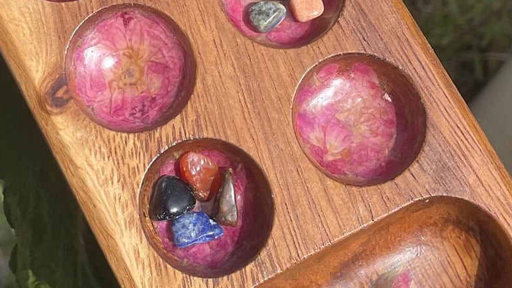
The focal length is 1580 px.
In this picture, how far from the camera is the pressed rose petal resin near [358, 118]?
(a) 22 in
(b) 8 in
(c) 13 in
=> a
Please tell me the depth of the pink resin pit inlay near [233, 234] as seen from the camera.
(a) 21 in
(b) 10 in
=> a
Can you tell whether the pressed rose petal resin near [358, 118] is broader than 3 in?
(a) No
(b) Yes
=> a
Between the pressed rose petal resin near [358, 118] and the pink resin pit inlay near [233, 234], what's the distance?
(a) 10 in
(b) 1 in
(c) 2 in
(d) 5 in
=> c
